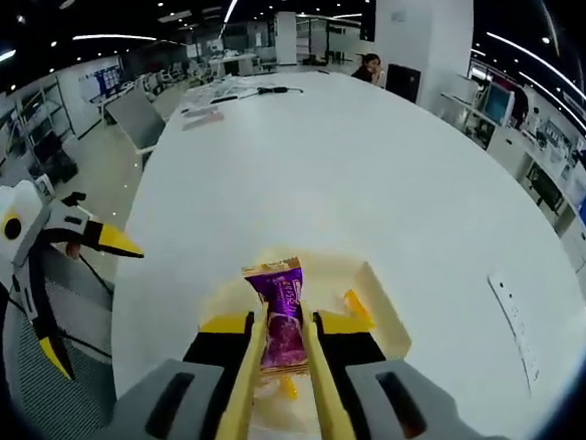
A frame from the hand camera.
Which one is more in the foreground, point (463,168) or the purple candy wrapper seen at (280,314)? Tell me briefly. If something is missing from the image, reply "N/A".
Should be the purple candy wrapper seen at (280,314).
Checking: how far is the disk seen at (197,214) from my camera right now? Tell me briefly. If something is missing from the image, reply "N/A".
N/A
Determine whether point (216,47) or point (342,250) is closer to the camera. Tell me briefly.
It's point (342,250).
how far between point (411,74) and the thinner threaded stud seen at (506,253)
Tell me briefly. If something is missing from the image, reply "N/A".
N/A
At which pixel can you see a large white table, and how far away, in m? If something is missing from the image, reply "N/A".
(369,170), 0.414 meters
